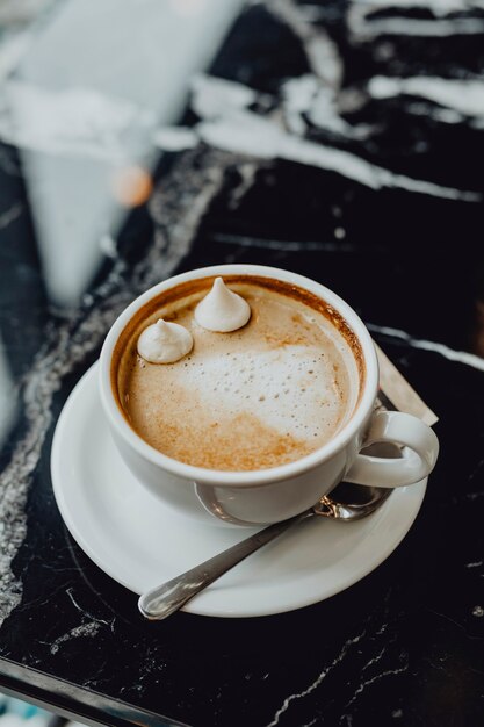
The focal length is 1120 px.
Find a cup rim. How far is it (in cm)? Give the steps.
Position in the image: (240, 475)
Endpoints: (101, 391), (377, 375)
Apparent size = √((377 − 101)² + (391 − 375)²) = 276 px
Real size ≈ 10.2 cm
Distance from the camera = focal length × real size ÷ apparent size = 1120 × 10.2 ÷ 276 = 41.4 cm
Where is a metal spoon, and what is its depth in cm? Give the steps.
Position in the image: (233, 555)
Endpoints: (141, 609), (387, 488)
Apparent size = √((387 − 141)² + (609 − 488)²) = 274 px
Real size ≈ 10.3 cm
Distance from the camera = focal length × real size ÷ apparent size = 1120 × 10.3 ÷ 274 = 42.1 cm
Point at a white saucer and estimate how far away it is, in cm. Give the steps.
Position in the image: (187, 542)
Endpoints: (55, 483), (365, 574)
Apparent size = √((365 − 55)² + (574 − 483)²) = 323 px
Real size ≈ 12.5 cm
Distance from the camera = focal length × real size ÷ apparent size = 1120 × 12.5 ÷ 323 = 43.3 cm
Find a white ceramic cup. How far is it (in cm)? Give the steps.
Position in the image: (281, 479)
Endpoints: (109, 423), (436, 451)
Apparent size = √((436 − 109)² + (451 − 423)²) = 328 px
Real size ≈ 12.1 cm
Distance from the camera = focal length × real size ÷ apparent size = 1120 × 12.1 ÷ 328 = 41.3 cm
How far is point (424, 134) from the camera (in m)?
0.638
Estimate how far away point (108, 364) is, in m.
0.438
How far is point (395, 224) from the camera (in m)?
0.584
